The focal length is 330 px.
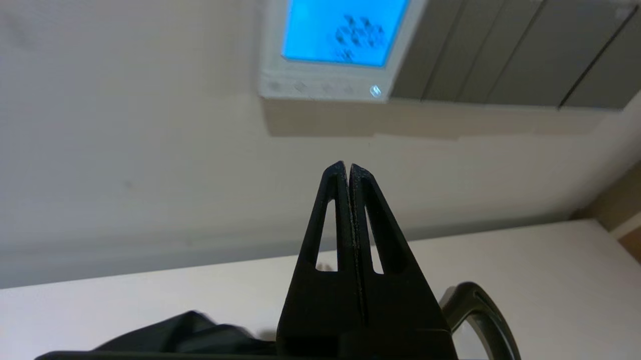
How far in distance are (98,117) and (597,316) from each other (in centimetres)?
50.3

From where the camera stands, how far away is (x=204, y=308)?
266mm

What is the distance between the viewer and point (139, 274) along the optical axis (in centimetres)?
27.4

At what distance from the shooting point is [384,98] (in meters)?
0.226

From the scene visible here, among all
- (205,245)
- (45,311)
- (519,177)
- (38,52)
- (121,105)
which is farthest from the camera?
(519,177)

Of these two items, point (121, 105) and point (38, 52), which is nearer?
point (38, 52)

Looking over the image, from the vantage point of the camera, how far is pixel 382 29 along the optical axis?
190 mm

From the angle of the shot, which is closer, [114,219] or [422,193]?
[114,219]

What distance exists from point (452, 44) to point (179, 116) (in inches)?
7.26

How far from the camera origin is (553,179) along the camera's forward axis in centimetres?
40.3

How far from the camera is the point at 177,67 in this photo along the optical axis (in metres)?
0.189

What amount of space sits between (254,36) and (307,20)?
0.034 metres

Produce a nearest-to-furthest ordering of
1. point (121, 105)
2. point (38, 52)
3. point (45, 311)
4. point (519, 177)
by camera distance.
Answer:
point (38, 52)
point (121, 105)
point (45, 311)
point (519, 177)

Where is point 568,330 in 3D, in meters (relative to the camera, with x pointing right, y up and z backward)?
(0.255, -0.151, -0.331)

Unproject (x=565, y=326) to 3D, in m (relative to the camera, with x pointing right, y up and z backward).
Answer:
(0.254, -0.148, -0.334)

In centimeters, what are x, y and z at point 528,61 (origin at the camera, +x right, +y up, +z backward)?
(15.2, 9.0, -23.6)

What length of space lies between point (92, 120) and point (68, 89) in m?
0.022

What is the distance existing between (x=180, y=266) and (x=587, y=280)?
465 millimetres

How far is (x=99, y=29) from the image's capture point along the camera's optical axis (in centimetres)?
16.5

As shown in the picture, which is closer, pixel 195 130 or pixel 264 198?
pixel 195 130

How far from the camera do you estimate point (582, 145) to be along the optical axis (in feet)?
1.197

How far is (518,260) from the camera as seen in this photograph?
1.252 ft

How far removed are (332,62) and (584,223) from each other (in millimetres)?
468
